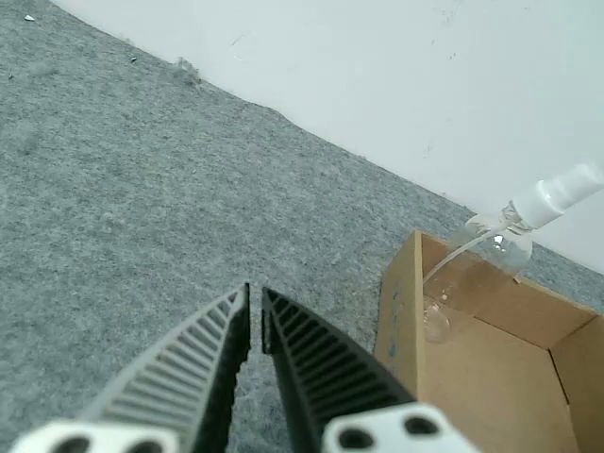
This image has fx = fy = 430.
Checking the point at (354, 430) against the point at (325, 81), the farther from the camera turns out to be the point at (325, 81).
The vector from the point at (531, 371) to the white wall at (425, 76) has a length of 12 inches.
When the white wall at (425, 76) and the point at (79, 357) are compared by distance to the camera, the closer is the point at (79, 357).
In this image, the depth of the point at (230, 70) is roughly 20 inches.
